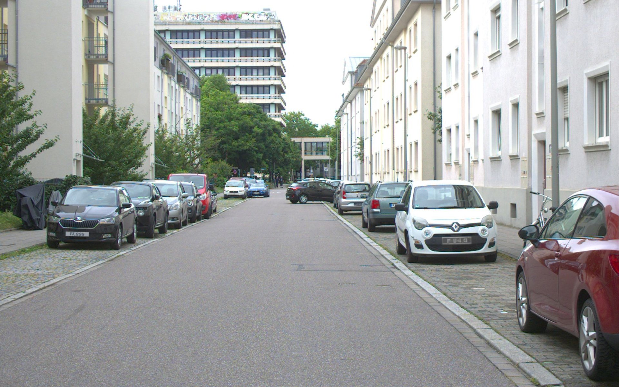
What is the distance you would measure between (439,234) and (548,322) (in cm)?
920

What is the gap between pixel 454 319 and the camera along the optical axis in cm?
1185

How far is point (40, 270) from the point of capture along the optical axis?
1900 centimetres

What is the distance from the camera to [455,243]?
19372mm

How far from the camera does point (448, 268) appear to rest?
61.1ft

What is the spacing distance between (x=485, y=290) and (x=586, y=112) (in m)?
9.81

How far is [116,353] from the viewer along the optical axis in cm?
956

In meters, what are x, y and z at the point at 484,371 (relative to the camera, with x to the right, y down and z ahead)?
(1.38, 1.41, 8.65)

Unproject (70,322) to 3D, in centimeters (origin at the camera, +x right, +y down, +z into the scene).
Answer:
(-256, 142, 1189)

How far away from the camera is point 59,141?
37270mm

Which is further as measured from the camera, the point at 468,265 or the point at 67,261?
the point at 67,261

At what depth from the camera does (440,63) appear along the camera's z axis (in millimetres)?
54511

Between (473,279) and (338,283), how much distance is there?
2.21 m

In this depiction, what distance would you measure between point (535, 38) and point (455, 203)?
859 centimetres

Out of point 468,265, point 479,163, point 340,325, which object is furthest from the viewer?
point 479,163

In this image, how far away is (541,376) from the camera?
8312mm

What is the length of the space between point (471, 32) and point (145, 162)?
23.4 meters

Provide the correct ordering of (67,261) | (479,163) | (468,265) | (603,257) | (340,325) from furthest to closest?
(479,163) → (67,261) → (468,265) → (340,325) → (603,257)

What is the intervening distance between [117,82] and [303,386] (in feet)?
240

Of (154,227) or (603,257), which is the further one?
(154,227)

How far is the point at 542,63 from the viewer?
1121 inches

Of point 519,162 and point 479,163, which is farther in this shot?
point 479,163

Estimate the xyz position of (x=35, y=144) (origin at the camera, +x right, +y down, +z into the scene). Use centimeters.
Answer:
(-908, -150, 3685)
